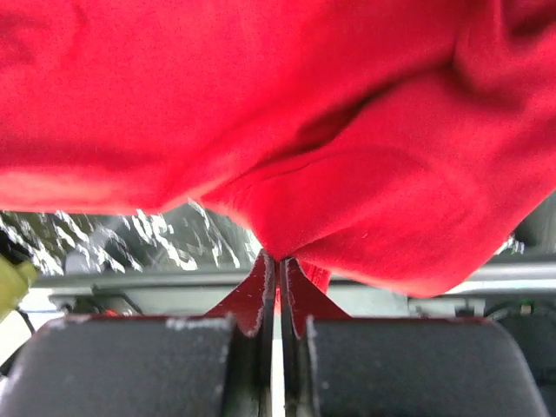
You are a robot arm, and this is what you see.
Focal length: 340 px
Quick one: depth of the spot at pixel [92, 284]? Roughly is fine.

about 21 inches

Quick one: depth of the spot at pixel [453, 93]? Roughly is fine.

about 7 inches

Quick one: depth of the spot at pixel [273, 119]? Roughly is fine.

about 8 inches

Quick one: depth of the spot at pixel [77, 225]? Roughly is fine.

about 17 inches

